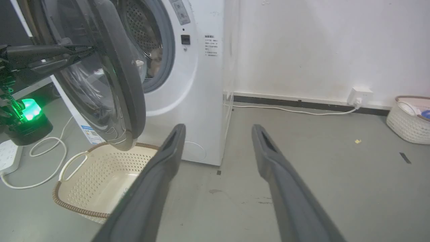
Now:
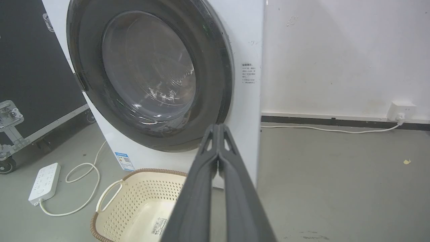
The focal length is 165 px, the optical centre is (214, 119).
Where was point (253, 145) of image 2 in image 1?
[217, 119]
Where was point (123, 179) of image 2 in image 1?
[88, 151]
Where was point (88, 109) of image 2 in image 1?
[52, 82]
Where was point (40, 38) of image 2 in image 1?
out of view
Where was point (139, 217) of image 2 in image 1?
[107, 188]
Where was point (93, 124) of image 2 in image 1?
[59, 98]
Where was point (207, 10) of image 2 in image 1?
out of view
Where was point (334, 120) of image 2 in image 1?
[300, 102]
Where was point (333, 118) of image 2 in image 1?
[299, 100]
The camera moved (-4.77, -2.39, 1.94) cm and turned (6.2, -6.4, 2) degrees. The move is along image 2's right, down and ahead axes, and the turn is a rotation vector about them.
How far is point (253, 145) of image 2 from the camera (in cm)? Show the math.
In image 1: (217, 119)
Lens distortion: small
With the camera's turn undone = (217, 119) rotated by (-6.2, 6.4, -2) degrees = (236, 137)
Parallax in x = 236 − 253 = -17 px
Pixels from centre = 236 − 214 = 22 px
Depth = (focal length × move right − pixels from centre × move ahead) ÷ parallax = (165 × (-4.77) − 22 × 1.94) ÷ (-17) = (-787.05 − 42.68) ÷ (-17) = -829.73 ÷ (-17) = 48.8 cm
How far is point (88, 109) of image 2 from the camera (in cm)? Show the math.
In image 1: (52, 82)
Lens distortion: too large to triangulate
Estimated depth ≈ 124.1 cm
